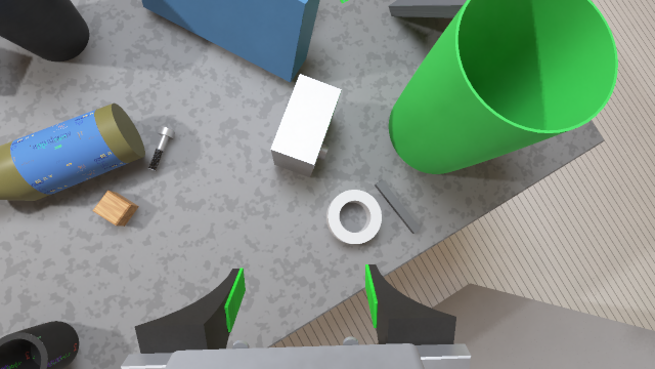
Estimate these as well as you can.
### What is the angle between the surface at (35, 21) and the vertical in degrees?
7

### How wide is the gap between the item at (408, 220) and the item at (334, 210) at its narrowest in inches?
0.5

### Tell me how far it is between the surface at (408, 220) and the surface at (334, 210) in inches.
3.2

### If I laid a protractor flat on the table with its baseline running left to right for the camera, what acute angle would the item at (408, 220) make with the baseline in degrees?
52

